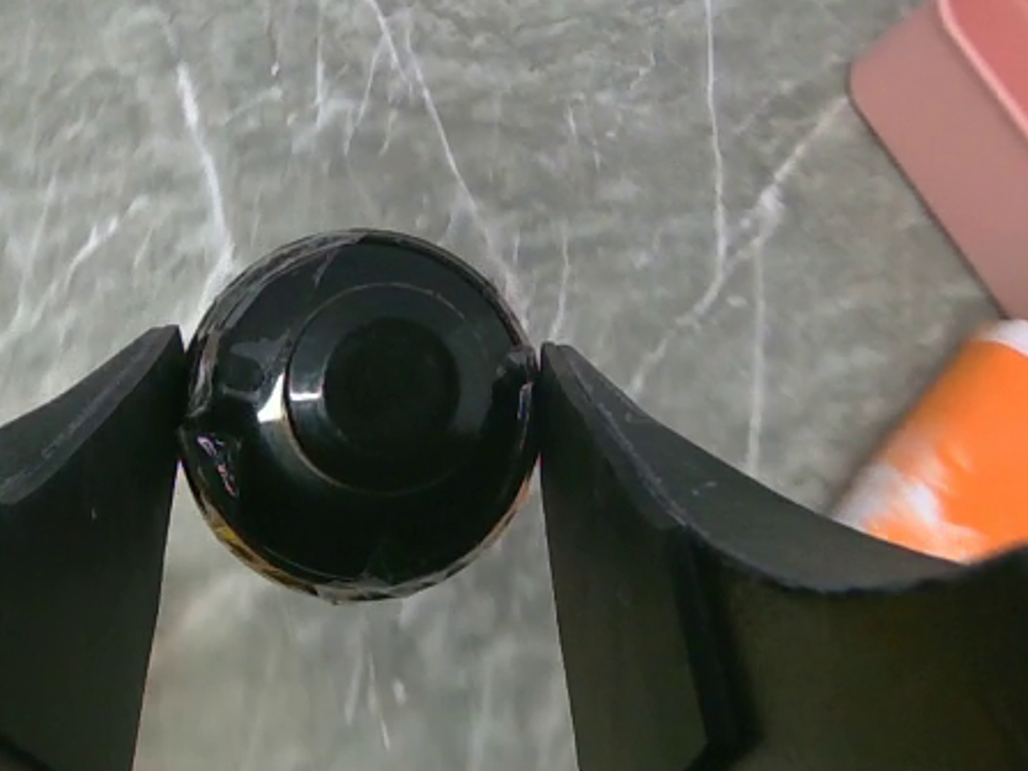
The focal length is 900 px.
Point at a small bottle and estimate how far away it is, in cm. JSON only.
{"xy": [359, 452], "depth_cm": 12.4}
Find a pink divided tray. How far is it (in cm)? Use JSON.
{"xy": [1003, 95], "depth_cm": 38.2}
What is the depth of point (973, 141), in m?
0.409
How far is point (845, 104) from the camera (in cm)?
46.7
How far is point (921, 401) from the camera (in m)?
0.407
